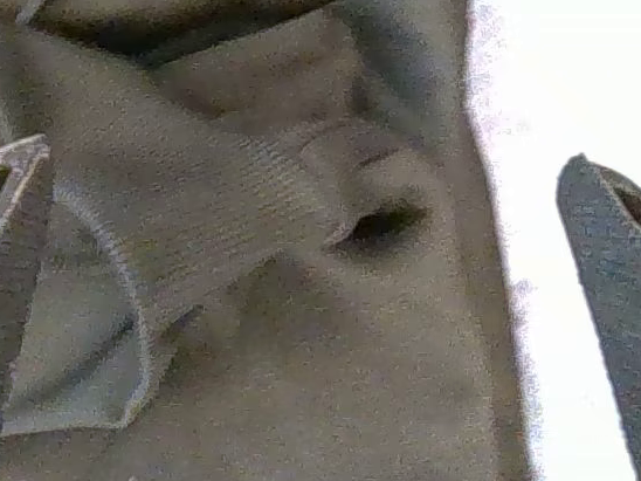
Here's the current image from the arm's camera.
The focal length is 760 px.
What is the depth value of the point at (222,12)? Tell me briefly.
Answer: Roughly 260 millimeters.
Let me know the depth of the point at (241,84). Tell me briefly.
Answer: It's 259 millimeters away.
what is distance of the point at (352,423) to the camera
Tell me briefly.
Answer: Around 260 millimeters.
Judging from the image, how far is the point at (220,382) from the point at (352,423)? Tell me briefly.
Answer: The distance is about 48 millimeters.
